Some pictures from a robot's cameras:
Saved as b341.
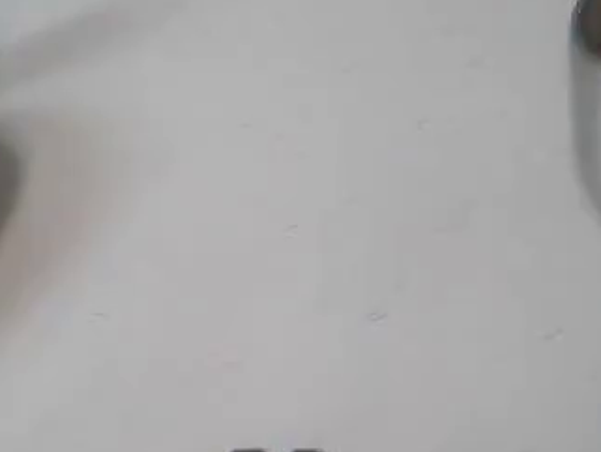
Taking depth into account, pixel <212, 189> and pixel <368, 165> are 7.8 cm apart.
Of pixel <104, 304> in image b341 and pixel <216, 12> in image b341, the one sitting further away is pixel <216, 12> in image b341.
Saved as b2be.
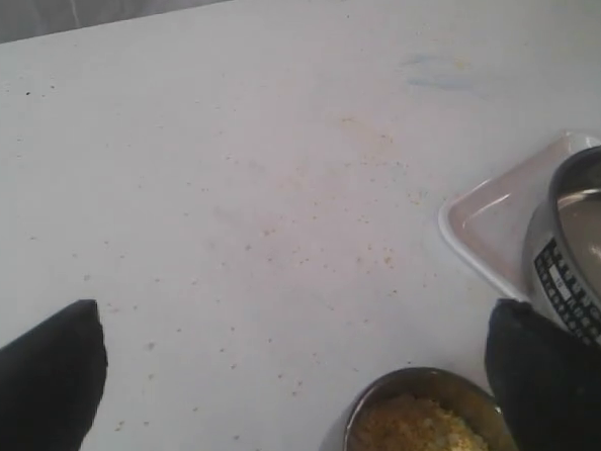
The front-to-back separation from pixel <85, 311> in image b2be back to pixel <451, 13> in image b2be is 42.1 cm.
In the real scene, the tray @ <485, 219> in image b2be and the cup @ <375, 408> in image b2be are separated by 19.7 cm, point to point.
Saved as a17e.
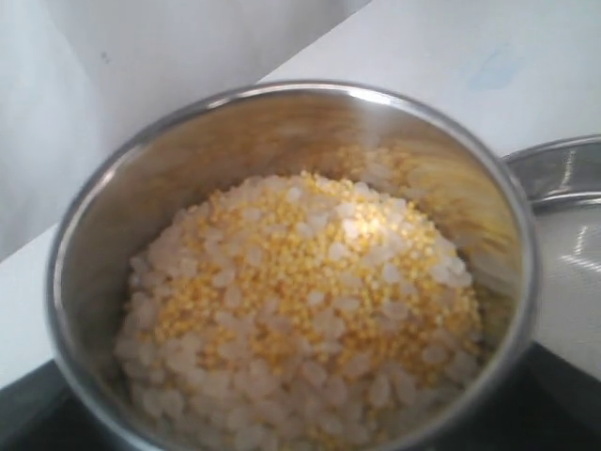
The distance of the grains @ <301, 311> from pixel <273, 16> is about 56.6 cm.
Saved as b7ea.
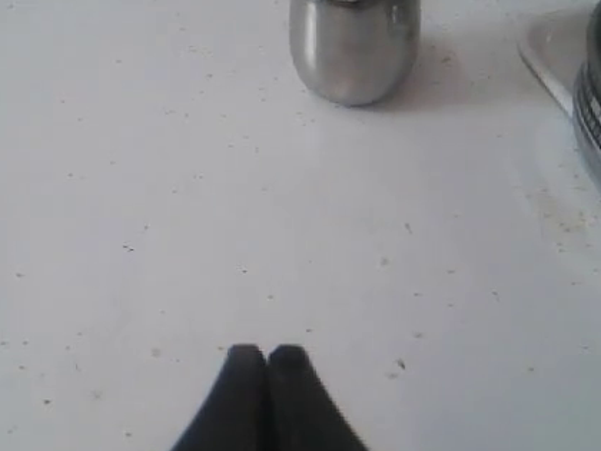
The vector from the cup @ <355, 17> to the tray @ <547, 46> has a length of 13.5 cm.
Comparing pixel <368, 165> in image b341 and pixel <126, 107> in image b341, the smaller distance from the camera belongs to pixel <368, 165> in image b341.
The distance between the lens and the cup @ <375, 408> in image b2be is 19.3 cm.
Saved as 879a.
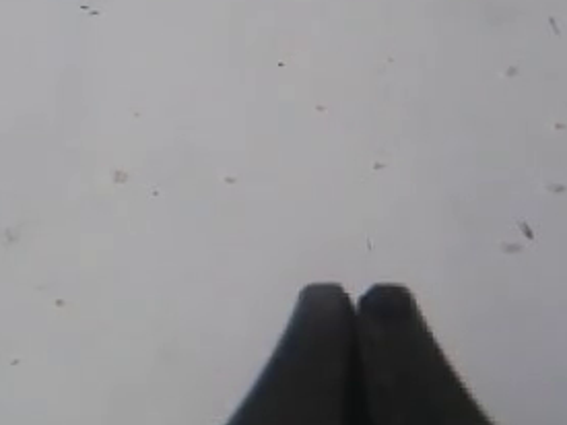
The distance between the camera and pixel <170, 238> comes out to 27.2 cm.
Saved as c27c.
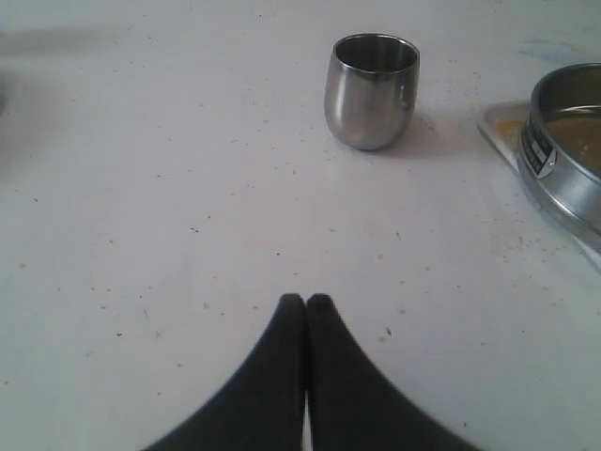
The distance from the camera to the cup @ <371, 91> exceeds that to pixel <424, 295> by 6.7 cm.
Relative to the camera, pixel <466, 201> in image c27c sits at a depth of 35.8 cm.
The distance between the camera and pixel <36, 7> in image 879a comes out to 31.9 cm.
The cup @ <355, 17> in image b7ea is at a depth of 38.2 cm.
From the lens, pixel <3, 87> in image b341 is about 61.4 cm away.
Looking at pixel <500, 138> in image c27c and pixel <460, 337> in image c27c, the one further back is pixel <500, 138> in image c27c.
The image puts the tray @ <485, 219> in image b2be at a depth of 34.6 cm.
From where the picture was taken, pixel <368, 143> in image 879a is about 28.7 cm away.
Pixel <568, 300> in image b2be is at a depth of 25.7 cm.
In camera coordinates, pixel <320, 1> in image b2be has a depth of 52.7 cm.
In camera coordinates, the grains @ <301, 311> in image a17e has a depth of 9.0 cm.
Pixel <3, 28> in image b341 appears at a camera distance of 69.2 cm.
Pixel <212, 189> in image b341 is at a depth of 43.3 cm.
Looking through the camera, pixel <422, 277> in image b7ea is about 34.6 cm away.
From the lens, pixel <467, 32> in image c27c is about 57.3 cm away.
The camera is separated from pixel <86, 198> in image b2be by 33.7 cm.
